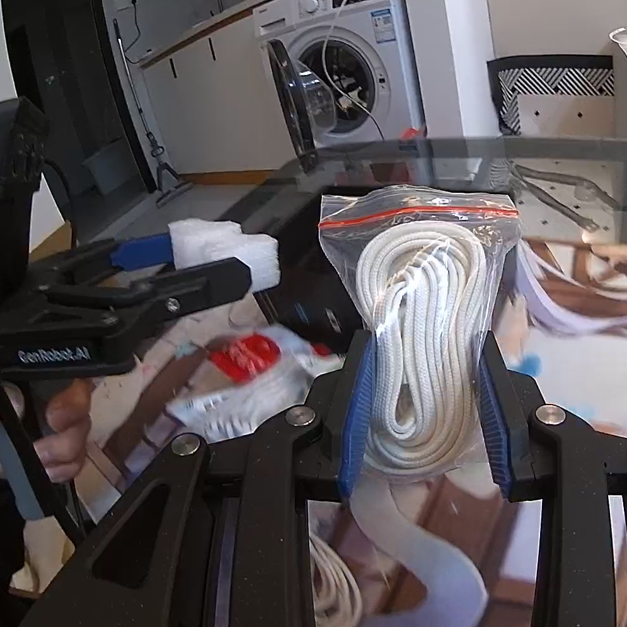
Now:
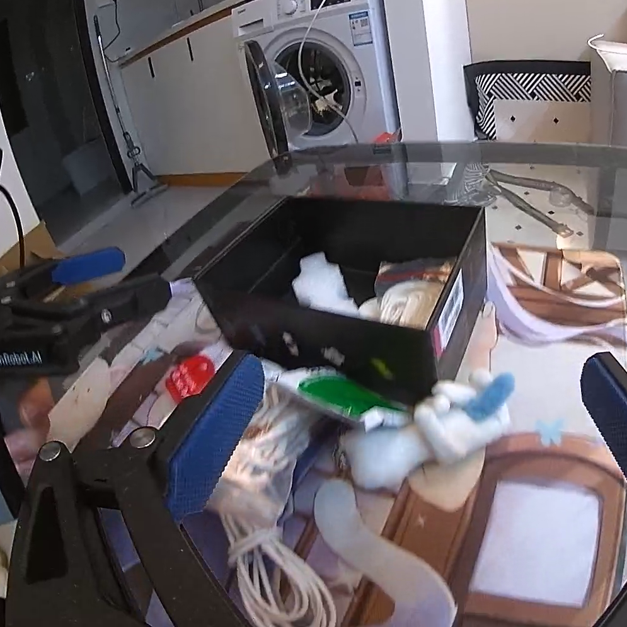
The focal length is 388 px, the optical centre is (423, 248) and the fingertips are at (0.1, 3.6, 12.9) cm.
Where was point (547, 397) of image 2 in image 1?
[578, 387]
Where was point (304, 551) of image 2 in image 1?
[336, 540]
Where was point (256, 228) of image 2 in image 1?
[289, 223]
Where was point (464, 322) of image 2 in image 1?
[497, 314]
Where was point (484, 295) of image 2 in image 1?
[515, 287]
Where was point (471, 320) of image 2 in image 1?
[503, 312]
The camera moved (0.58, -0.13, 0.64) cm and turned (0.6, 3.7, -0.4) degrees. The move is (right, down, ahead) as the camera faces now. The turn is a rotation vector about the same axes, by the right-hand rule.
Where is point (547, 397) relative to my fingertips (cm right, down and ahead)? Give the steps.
Match in image 1: (578, 387)
Lens distortion: too large to triangulate
Depth: about 21.4 cm
Right of the camera: about 7.5 cm
Down from the camera: about 9.0 cm
Offset = (right, down, depth) - fingertips = (7.5, 9.0, 21.4) - (0.1, 3.6, 12.9) = (7.4, 5.4, 8.5) cm
Between the fingers? no
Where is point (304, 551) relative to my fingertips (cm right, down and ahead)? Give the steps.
Match in image 1: (336, 540)
Lens distortion: too large to triangulate
Depth: about 14.7 cm
Right of the camera: about -6.1 cm
Down from the camera: about 15.6 cm
Offset = (right, down, depth) - fingertips = (-6.1, 15.6, 14.7) - (0.1, 3.6, 12.9) = (-6.2, 12.0, 1.8) cm
Between the fingers? no
